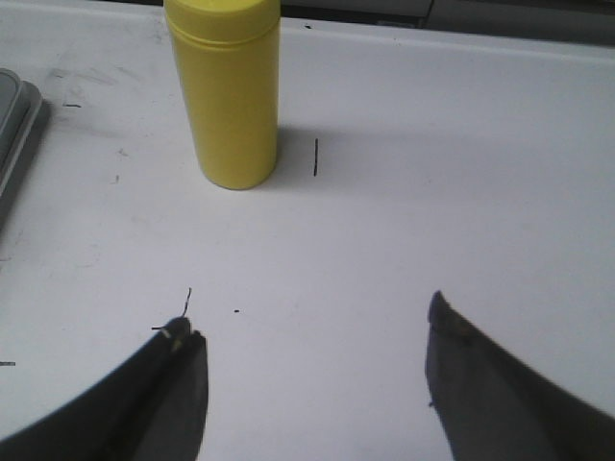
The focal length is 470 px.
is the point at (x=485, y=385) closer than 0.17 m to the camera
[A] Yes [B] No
[A] Yes
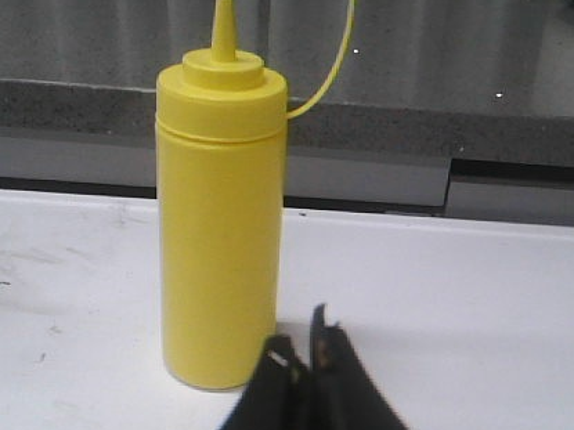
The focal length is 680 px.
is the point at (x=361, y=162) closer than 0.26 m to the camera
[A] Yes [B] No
[B] No
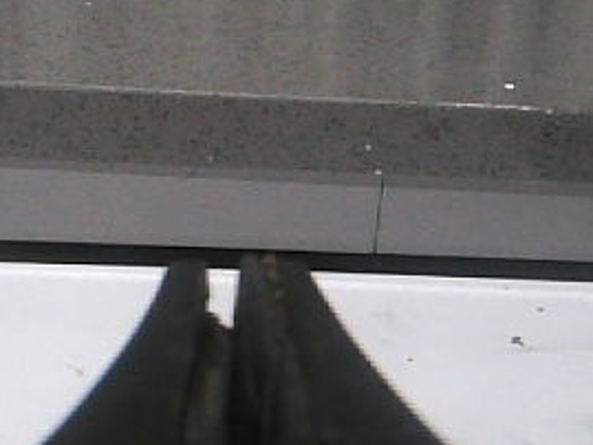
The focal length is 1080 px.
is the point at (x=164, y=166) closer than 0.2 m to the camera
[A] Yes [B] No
[B] No
